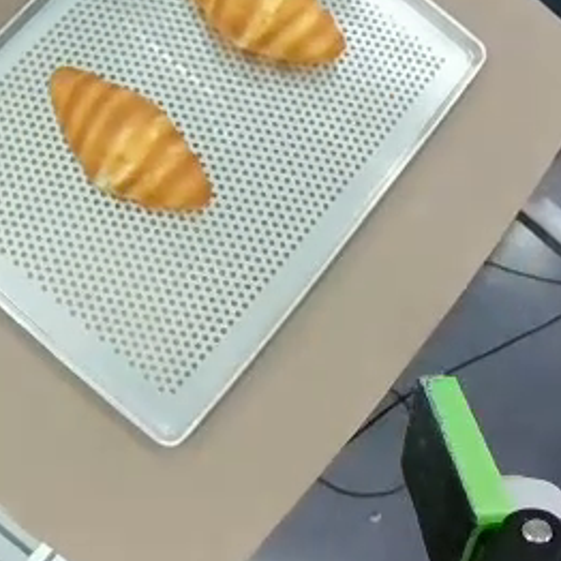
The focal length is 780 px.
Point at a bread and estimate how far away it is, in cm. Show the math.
Position in the image: (133, 153)
Opposite edges: (72, 67), (171, 209)
Apparent size = sqrt((171 - 72)^2 + (209 - 67)^2) = 173 px
True size ≈ 12.9 cm
Distance = focal length * true size / apparent size = 780 * 12.9 / 173 = 58.2 cm
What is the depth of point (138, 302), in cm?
55.7
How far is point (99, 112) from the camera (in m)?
0.545
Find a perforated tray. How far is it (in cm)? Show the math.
Position in the image: (157, 302)
Opposite edges: (33, 2), (332, 255)
Apparent size = sqrt((332 - 33)^2 + (255 - 2)^2) = 392 px
True size ≈ 30.6 cm
Distance = focal length * true size / apparent size = 780 * 30.6 / 392 = 60.9 cm
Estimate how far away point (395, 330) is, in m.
0.564
